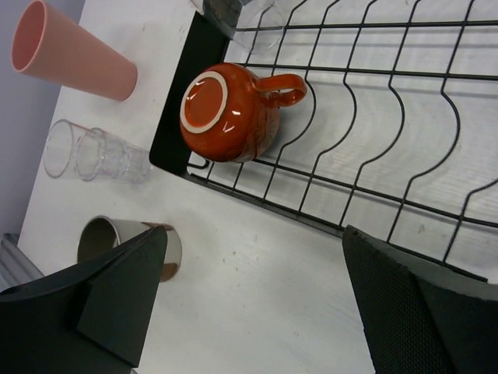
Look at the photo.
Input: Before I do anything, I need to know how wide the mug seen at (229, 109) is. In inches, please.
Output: 3.3in
